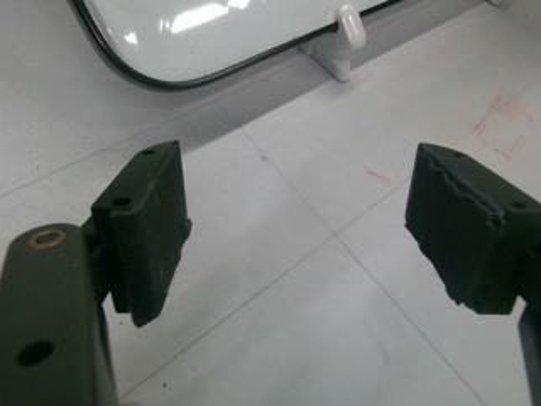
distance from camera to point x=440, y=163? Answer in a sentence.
Relative to the camera, point x=440, y=163 sits at a depth of 9.3cm.

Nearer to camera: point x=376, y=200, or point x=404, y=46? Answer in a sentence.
Depth-wise, of point x=376, y=200 and point x=404, y=46, the nearer is point x=376, y=200.

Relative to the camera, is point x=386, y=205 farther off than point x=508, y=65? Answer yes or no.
No.

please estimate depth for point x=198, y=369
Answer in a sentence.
The camera's distance to point x=198, y=369 comes out to 12.8cm.

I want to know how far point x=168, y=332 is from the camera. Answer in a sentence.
From where the picture was taken, point x=168, y=332 is about 13.3cm away.

